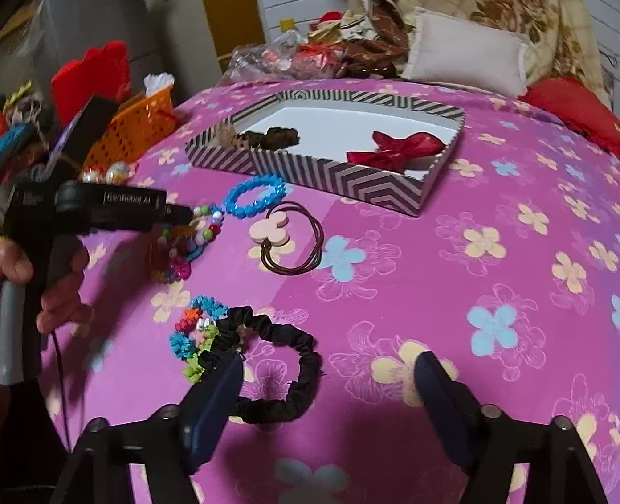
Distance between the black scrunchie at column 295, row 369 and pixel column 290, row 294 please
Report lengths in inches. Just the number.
2
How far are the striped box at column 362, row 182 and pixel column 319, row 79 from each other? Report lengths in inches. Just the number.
28
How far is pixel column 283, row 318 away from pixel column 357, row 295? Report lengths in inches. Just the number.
2
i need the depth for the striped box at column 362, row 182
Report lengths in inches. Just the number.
9
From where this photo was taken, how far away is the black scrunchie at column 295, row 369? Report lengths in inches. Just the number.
6
